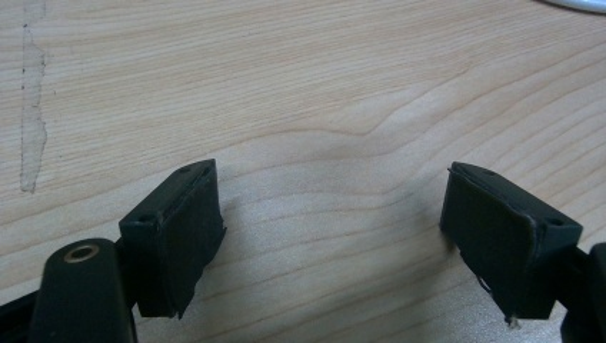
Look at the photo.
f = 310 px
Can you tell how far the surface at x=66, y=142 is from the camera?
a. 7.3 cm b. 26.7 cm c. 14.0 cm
c.
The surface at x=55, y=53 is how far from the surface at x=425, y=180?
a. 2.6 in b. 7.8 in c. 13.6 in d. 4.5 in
b.
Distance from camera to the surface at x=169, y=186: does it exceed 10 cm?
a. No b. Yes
a.
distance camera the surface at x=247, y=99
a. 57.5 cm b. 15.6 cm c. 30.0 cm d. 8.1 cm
b.
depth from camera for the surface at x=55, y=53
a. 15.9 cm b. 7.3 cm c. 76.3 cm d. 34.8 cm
a.
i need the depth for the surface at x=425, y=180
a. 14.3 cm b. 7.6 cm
a.
